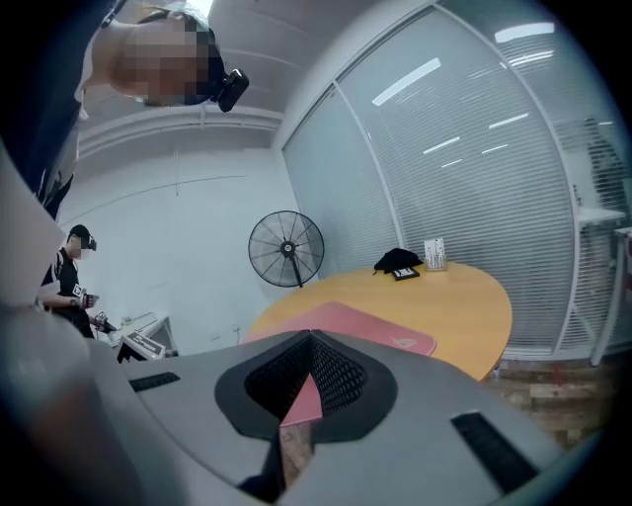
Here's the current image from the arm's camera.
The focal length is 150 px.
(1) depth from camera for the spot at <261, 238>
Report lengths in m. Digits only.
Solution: 1.36
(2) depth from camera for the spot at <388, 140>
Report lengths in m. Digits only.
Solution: 0.75
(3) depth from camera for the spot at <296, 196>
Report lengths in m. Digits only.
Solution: 1.65
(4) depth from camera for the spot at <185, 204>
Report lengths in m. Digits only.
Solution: 1.17
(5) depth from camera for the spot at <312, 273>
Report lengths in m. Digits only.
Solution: 1.44
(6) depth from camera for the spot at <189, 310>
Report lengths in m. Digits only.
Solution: 1.16
